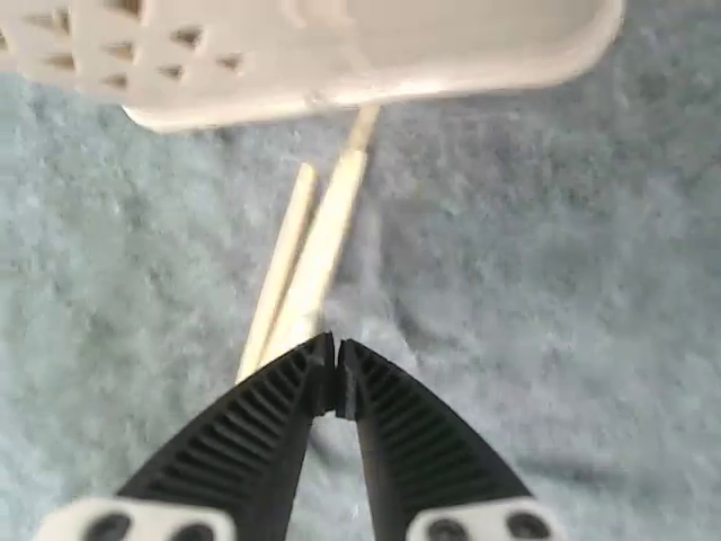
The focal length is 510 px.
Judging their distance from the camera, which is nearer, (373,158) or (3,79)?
(373,158)

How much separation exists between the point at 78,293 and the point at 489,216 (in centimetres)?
14.9

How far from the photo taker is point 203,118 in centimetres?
16.0

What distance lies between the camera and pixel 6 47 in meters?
0.104

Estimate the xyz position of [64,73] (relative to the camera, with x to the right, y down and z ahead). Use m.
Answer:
(-0.073, -0.047, 0.120)

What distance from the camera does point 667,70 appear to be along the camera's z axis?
0.126 meters

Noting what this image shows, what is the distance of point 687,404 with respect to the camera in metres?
0.134

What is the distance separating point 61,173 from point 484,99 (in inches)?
5.84

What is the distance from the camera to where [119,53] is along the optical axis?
4.37 inches

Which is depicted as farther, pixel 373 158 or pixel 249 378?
pixel 373 158

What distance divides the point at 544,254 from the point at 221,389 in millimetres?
113

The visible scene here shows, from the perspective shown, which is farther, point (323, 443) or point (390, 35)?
point (323, 443)

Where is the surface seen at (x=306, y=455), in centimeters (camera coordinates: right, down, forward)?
(-2.1, 6.0, 16.5)

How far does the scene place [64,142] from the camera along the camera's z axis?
18.0cm

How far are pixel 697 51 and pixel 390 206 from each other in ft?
0.282

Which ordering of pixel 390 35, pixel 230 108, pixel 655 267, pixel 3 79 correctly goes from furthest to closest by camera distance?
pixel 3 79
pixel 230 108
pixel 655 267
pixel 390 35

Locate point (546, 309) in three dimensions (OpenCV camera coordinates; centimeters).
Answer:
(4.8, 1.0, 14.0)

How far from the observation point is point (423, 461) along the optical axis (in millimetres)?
91

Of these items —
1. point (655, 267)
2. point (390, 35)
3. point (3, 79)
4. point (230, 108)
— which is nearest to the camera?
point (390, 35)

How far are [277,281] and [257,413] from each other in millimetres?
64

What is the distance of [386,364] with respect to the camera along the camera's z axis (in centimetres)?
12.0

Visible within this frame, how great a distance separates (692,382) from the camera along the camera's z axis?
133 mm

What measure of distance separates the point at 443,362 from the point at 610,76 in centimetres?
8.9
